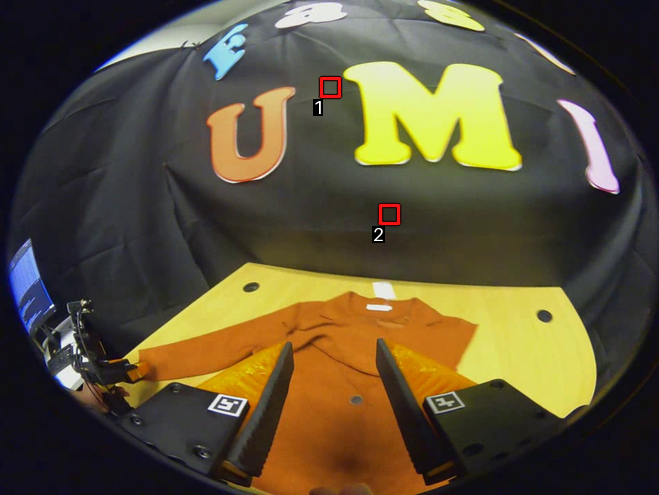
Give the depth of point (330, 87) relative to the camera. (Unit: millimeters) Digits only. 380
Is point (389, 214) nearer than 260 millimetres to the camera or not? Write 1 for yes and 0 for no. 0
